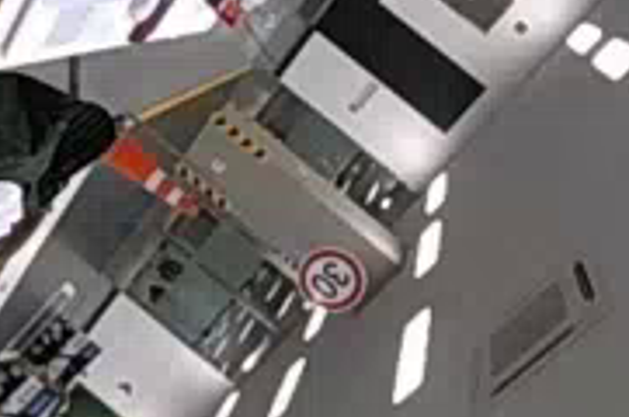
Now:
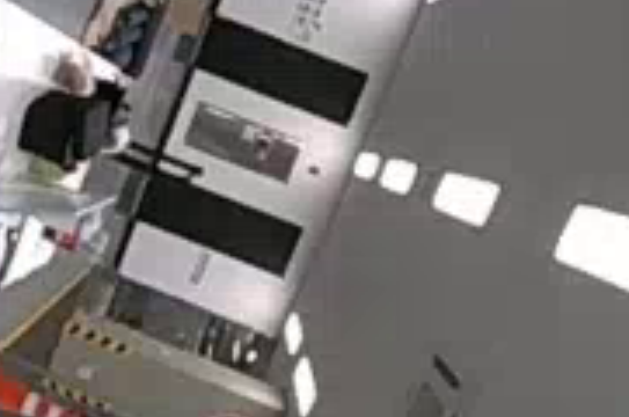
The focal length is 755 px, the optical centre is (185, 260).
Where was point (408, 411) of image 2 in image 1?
[526, 305]
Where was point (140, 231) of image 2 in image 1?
[315, 41]
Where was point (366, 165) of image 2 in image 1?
[583, 37]
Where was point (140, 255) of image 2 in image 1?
[306, 65]
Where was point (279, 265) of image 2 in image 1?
[447, 120]
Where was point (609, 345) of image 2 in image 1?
out of view
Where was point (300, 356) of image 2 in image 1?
[435, 218]
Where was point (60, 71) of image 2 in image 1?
out of view
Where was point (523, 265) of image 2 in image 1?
out of view
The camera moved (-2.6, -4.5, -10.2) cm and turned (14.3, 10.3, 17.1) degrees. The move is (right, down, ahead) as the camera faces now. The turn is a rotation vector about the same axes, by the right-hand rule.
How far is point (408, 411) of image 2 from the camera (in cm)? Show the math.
Same point in image 1: (526, 305)
Lens distortion: small
Corrected for the turn = (526, 305) rotated by (-14.3, -10.3, -17.1) degrees = (408, 408)
Disparity in y = 408 - 411 = -3 px, too small to triangulate
Estimated depth ~ 464.6 cm
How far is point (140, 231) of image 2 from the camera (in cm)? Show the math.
Same point in image 1: (315, 41)
Lens distortion: small
Corrected for the turn = (315, 41) rotated by (-14.3, -10.3, -17.1) degrees = (138, 227)
Disparity in y = 227 - 231 = -4 px, too small to triangulate
Estimated depth ~ 954.9 cm
